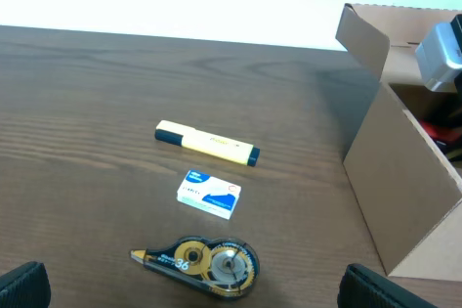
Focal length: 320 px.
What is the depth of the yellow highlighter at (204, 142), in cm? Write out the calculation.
True size ≈ 11.6 cm
Edges: (155, 128), (256, 157)
Apparent size = sqrt((256 - 155)^2 + (157 - 128)^2) = 105 px
Depth = focal length * true size / apparent size = 320 * 11.6 / 105 = 35.4 cm
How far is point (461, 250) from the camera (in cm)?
22.7
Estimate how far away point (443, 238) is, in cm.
21.8
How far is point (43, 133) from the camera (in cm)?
36.4
